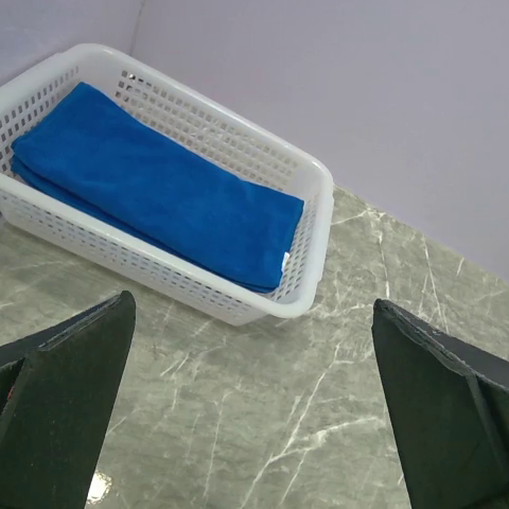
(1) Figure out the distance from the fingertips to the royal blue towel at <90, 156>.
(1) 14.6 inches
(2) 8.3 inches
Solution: 1
